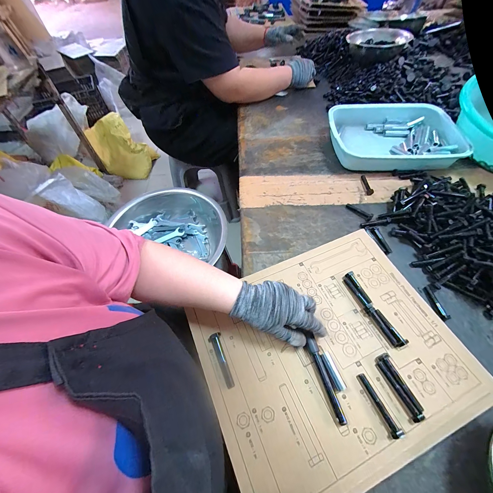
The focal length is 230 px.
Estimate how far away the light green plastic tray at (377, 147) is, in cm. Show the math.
Endpoints: (330, 139), (465, 137)
Physical size: about 36.4 cm
Size in the image = sqrt((465 - 330)^2 + (139 - 137)^2) = 135 px
Distance = focal length * physical size / size in the image = 230 * 36.4 / 135 = 62.0 cm
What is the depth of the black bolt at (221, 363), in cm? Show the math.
Endpoints: (213, 333), (229, 388)
Physical size: about 8.5 cm
Size in the image = sqrt((229 - 213)^2 + (388 - 333)^2) = 57 px
Distance = focal length * physical size / size in the image = 230 * 8.5 / 57 = 34.3 cm
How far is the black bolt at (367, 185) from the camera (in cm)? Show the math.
Endpoints: (360, 176), (371, 195)
Physical size: about 5.3 cm
Size in the image = sqrt((371 - 360)^2 + (195 - 176)^2) = 22 px
Distance = focal length * physical size / size in the image = 230 * 5.3 / 22 = 55.4 cm
